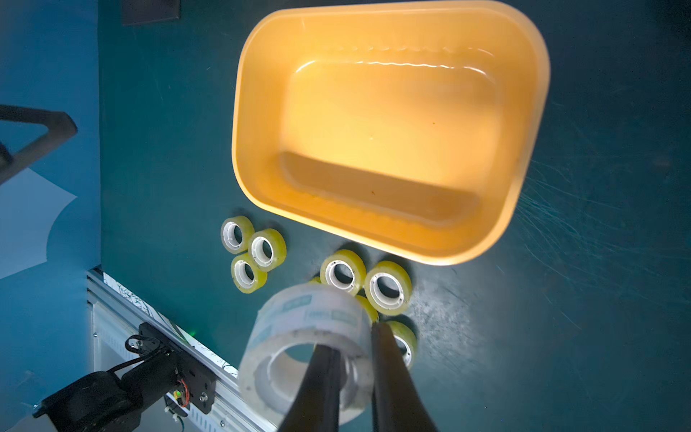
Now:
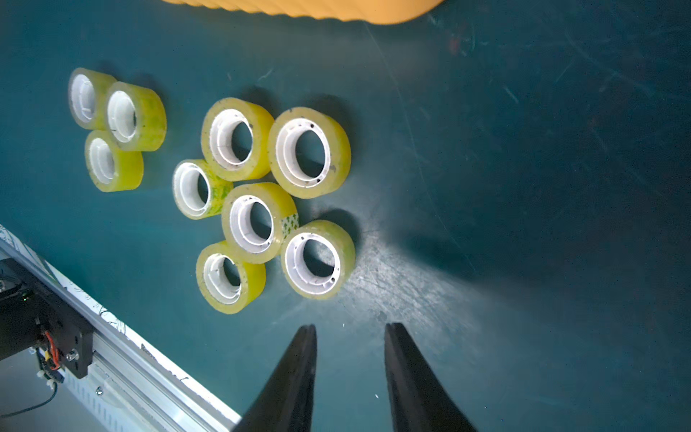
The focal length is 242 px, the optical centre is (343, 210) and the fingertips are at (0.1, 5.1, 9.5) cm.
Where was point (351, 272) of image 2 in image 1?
[416, 354]
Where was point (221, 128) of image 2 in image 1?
[331, 267]
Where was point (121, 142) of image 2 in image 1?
[261, 265]
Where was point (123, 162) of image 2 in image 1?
[259, 276]
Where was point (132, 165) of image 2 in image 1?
[262, 276]
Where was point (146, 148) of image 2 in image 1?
[273, 267]
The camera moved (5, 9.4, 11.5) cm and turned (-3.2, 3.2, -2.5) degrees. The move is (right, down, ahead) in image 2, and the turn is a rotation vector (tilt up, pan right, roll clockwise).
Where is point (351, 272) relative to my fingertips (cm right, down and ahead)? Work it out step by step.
Match in image 1: (416, 354)
Lens distortion: small, but non-square pixels can throw off triangulation
Depth by eye ≈ 15.0 cm
Right of the camera ≈ 0.5 cm
Down from the camera ≈ 3.6 cm
Offset = (right, down, depth) - fingertips = (0.5, 3.6, 15.0) - (0.1, 5.1, 9.5) = (0.4, -1.5, 5.5) cm
Between the fingers? no
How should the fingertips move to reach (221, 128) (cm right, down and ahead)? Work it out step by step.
Match in image 1: (331, 267)
Lens distortion: small, but non-square pixels can throw off triangulation
Depth by eye ≈ 16.1 cm
Right of the camera ≈ -8.1 cm
Down from the camera ≈ -5.1 cm
Offset = (right, down, depth) - fingertips = (-8.1, -5.1, 16.1) - (0.1, 5.1, 9.5) = (-8.2, -10.2, 6.6) cm
Between the fingers? no
